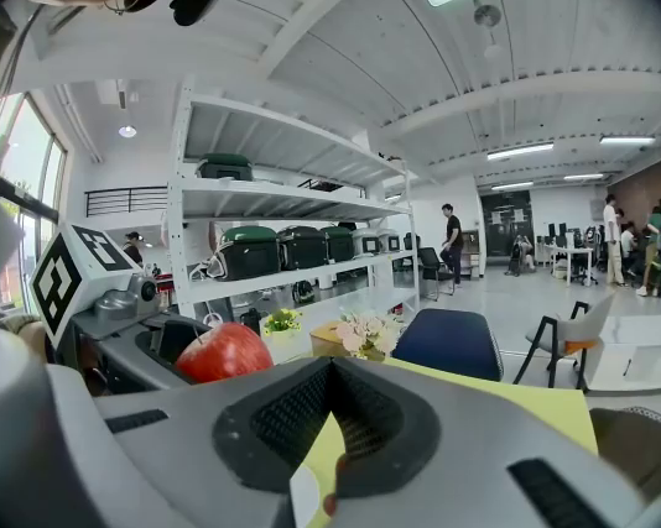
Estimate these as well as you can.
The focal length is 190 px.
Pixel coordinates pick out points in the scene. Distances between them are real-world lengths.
**Question:** How much is the distance from the spot at pixel [181, 260] to the spot at pixel [406, 266]?
**Answer:** Around 5.84 meters.

**Question:** Tell me how far into the scene the spot at pixel [451, 157] sits, measured from the camera.
**Answer:** Depth: 3.45 meters.

**Question:** I'd like the distance from the camera to the spot at pixel [322, 149].
**Answer:** Roughly 1.26 meters from the viewpoint.

**Question:** Please tell me the depth of the spot at pixel [406, 266] as seen from the camera.
**Answer:** 5.63 meters.

**Question:** How far into the scene is the spot at pixel [360, 239], counting from the camera?
**Answer:** Roughly 1.50 meters from the viewpoint.

**Question:** Could you work out the distance between the spot at pixel [360, 239] and the spot at pixel [451, 157]?
**Answer:** They're about 3.82 meters apart.

**Question:** How do the spot at pixel [475, 355] and the spot at pixel [316, 183] compare, which is closer to the camera?
**Answer:** The spot at pixel [475, 355] sits closer.

